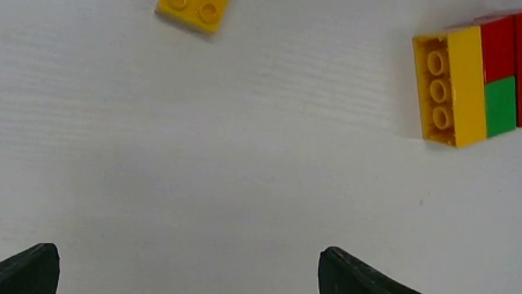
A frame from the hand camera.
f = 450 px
<question>Suppose the long yellow plastic brick located at <449, 60> exactly fills one box and the green brick located at <500, 92> exactly fills another. Which box holds the long yellow plastic brick located at <449, 60>, the bigger box or the smaller box?
A) the bigger box B) the smaller box</question>
<answer>A</answer>
<question>Which one is the better candidate to cover up the other by being placed over it, the green brick located at <500, 92> or the long yellow plastic brick located at <449, 60>?
A) the green brick B) the long yellow plastic brick</question>
<answer>B</answer>
<question>If the long yellow plastic brick located at <449, 60> were pushed to the left in the image, would it end up nearer the photo's centre?
A) no B) yes</question>
<answer>B</answer>
